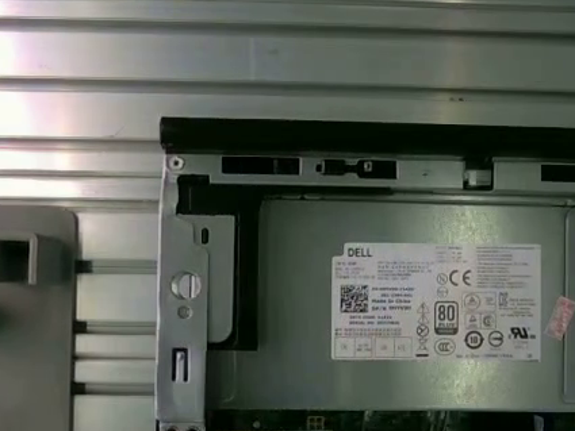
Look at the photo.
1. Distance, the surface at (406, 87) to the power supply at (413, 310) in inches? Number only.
8.5
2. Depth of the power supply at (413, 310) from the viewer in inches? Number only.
7.8
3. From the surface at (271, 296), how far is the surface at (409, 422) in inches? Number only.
7.7
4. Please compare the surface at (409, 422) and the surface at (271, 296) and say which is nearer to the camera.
surface at (271, 296)
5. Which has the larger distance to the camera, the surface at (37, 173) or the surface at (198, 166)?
surface at (37, 173)
